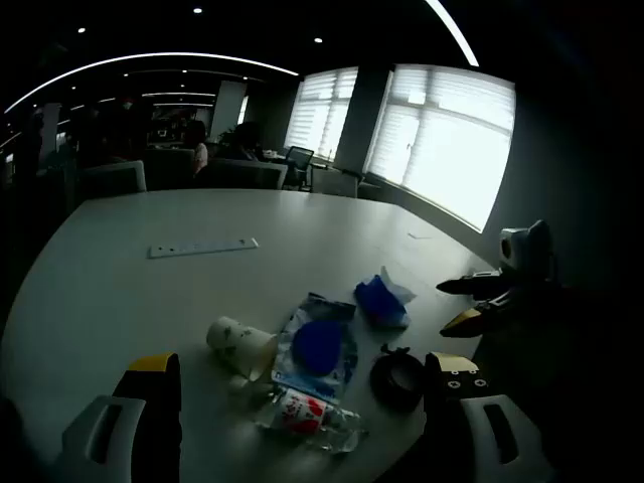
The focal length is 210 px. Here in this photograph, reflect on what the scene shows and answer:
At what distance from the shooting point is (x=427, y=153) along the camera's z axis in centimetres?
207.7

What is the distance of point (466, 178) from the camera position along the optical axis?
5.685 feet

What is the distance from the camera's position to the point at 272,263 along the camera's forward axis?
526 millimetres

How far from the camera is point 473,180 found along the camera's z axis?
5.448 ft

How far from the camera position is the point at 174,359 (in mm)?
89

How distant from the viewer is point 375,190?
2571 mm

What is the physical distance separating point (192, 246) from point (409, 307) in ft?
1.923

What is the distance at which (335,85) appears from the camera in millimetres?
2978

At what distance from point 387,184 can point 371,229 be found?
1989mm

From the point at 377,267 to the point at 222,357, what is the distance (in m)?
0.499

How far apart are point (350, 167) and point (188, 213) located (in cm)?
280.3

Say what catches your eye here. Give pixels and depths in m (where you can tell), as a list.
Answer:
- paper cup (242, 343): 0.252 m
- long white strip (202, 247): 0.517 m
- white table (120, 292)
- black cable coil (397, 378)
- small plastic bottle (308, 415): 0.191 m
- blue tissue pack (382, 300): 0.449 m

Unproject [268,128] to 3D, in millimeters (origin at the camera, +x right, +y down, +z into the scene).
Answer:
(-1142, -3275, 4700)

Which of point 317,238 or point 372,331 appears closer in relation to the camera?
point 372,331

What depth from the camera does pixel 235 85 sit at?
12.478 ft

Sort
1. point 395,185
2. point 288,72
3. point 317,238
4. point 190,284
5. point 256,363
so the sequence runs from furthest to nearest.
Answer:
point 288,72 > point 395,185 > point 317,238 > point 190,284 > point 256,363

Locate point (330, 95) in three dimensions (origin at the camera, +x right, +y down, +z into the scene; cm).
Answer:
(33.5, -298.0, 312.4)

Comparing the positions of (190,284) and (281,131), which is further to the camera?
(281,131)
